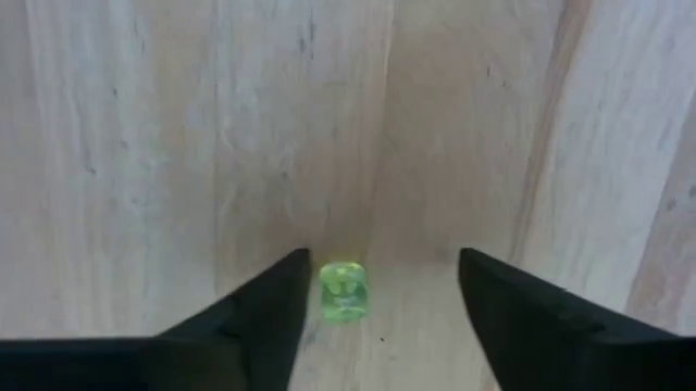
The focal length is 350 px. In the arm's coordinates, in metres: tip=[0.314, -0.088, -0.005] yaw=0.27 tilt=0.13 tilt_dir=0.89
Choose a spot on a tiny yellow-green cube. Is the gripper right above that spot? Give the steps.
Tiny yellow-green cube: at (345, 292)
Where the gripper would land: (383, 260)
Gap right in the picture ≈ -0.012 m
Gap up in the picture ≈ -0.009 m
Picture right, in the arm's axes = (cos(yaw), sin(yaw)) = (cos(0.27), sin(0.27)) = (0.964, 0.267)
Picture up, in the arm's axes = (-sin(yaw), cos(yaw)) = (-0.267, 0.964)
Move = gap right · picture right + gap up · picture up = -0.012 · (0.964, 0.267) + (-0.009) · (-0.267, 0.964) = (-0.009, -0.012) m
Target = tip + move = (0.314, -0.088) + (-0.009, -0.012) = (0.305, -0.100) m
Distance to move = √((-0.009)² + (-0.012)²) = 0.015 m
Lined up (within 0.02 m)? 0.015 < 0.02, so yes
